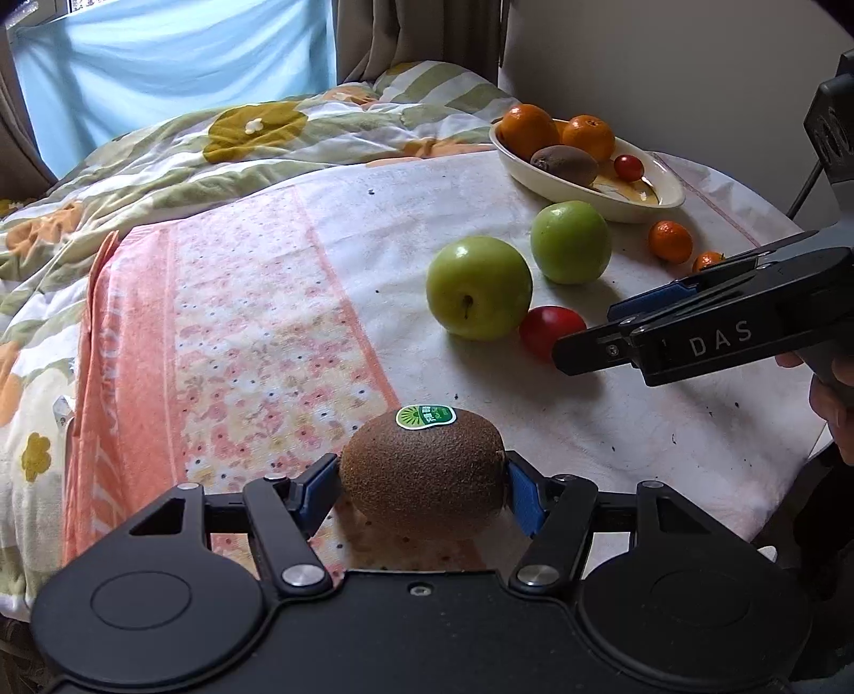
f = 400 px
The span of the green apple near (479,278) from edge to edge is 2.1 inches.
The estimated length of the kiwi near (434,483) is 2.1 inches.
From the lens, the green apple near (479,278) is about 7.1 inches away.
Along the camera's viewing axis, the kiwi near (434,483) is 4.7 inches out.
